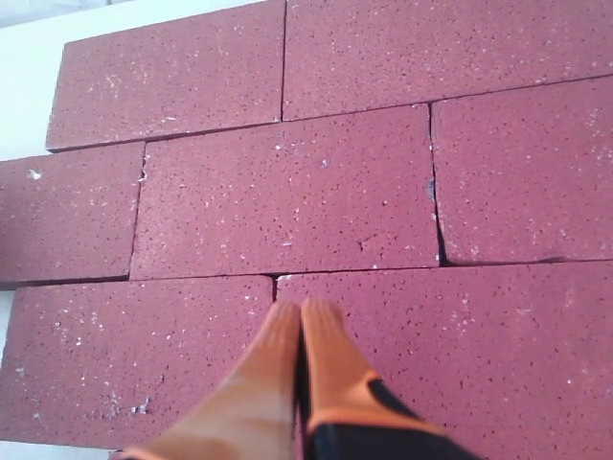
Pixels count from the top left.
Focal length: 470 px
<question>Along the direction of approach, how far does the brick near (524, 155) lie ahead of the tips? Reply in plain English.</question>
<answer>It's 0.197 m.</answer>
